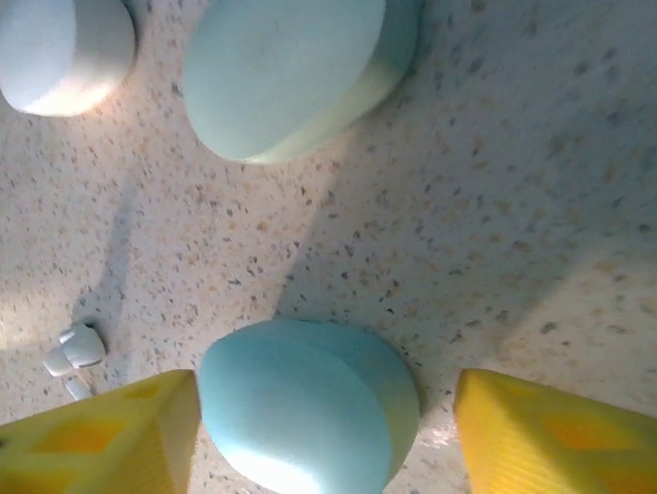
> Express the earbuds's location in a fingertip-centered frame whose axes match the camera (x forward, y left, z up). Units: cm.
(8.5, 10.2, -1.7)
